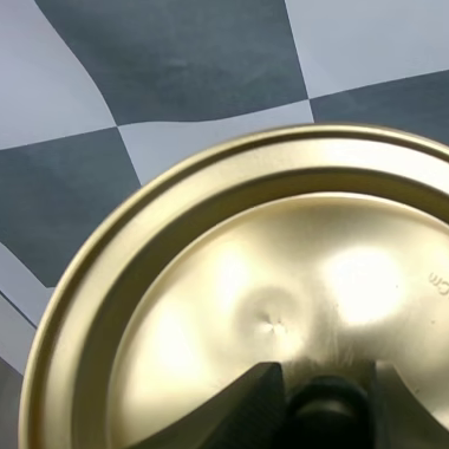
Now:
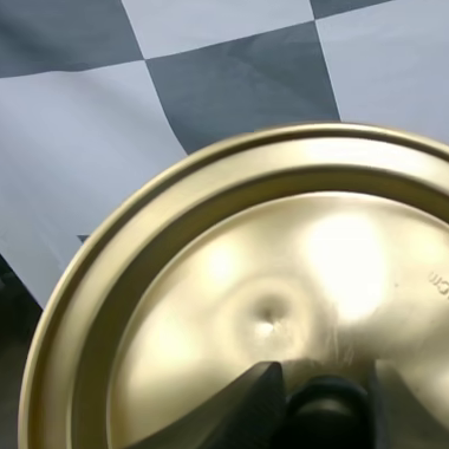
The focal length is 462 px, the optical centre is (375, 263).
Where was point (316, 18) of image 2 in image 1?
out of view
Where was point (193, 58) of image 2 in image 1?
out of view
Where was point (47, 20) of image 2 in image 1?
out of view
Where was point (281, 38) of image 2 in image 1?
out of view
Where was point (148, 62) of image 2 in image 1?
out of view
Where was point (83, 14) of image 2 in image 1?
out of view
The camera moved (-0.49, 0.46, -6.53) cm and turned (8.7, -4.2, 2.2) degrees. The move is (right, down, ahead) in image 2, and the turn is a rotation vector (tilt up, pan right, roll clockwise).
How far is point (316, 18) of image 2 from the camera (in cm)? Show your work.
Match in image 1: out of view, so can't triangulate
Depth ≈ 38.6 cm
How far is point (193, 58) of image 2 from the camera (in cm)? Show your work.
Match in image 1: out of view, so can't triangulate
Depth ≈ 38.6 cm
